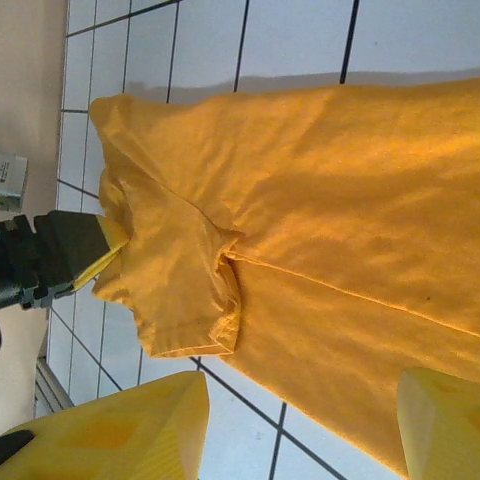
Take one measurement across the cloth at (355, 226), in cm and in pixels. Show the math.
True span ≈ 19.3 cm
Endpoints: (351, 87), (362, 448)
Span in pixels = √((362 − 351)² + (448 − 87)²) = 361 px
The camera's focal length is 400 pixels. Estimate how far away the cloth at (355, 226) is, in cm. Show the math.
Distance from the camera = focal length × true span ÷ span in pixels = 400 × 19.3 ÷ 361 = 21.4 cm
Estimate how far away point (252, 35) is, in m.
0.277
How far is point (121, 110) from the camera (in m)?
0.355
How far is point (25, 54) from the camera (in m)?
0.558
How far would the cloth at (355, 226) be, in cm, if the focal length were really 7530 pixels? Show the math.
Distance from the camera = focal length × true span ÷ span in pixels = 7530 × 19.3 ÷ 361 = 402.6 cm
